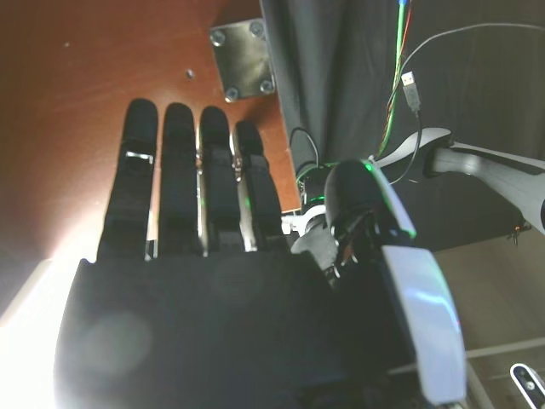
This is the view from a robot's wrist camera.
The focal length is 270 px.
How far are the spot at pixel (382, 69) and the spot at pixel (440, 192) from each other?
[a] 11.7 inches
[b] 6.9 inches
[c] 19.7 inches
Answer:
[c] 19.7 inches
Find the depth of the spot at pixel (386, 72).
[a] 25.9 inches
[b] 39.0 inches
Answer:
[a] 25.9 inches
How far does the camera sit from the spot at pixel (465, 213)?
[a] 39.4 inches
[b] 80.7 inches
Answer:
[a] 39.4 inches
